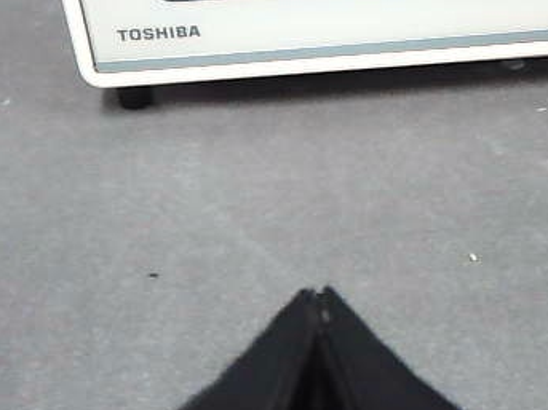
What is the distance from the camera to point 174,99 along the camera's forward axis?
419 millimetres

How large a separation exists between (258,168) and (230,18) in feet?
0.26

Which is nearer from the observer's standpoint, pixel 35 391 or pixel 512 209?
pixel 35 391

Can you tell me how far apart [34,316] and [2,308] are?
1.5 cm

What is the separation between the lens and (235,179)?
0.35m

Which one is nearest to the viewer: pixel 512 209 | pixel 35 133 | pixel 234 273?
pixel 234 273

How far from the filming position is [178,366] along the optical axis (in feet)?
0.88

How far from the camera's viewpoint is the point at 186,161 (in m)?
0.37

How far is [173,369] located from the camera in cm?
26.6

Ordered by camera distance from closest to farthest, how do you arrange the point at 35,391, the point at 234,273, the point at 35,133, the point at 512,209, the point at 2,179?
the point at 35,391 → the point at 234,273 → the point at 512,209 → the point at 2,179 → the point at 35,133

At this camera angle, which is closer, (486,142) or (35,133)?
(486,142)

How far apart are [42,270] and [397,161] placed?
171mm

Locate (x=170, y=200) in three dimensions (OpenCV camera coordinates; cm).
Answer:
(-4.9, -0.2, 34.4)

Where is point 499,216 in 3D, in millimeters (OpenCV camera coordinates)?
(100, 5, 319)

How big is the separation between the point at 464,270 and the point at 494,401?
63 millimetres

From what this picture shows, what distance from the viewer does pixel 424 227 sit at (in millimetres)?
317

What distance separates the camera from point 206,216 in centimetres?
33.3

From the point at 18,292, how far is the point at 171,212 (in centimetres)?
7.3

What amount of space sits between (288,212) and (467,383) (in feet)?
0.38

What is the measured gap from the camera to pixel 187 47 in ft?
1.23

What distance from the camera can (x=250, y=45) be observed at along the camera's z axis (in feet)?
1.24

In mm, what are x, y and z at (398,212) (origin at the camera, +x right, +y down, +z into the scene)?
(56, 4, 326)

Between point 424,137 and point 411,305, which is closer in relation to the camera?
point 411,305
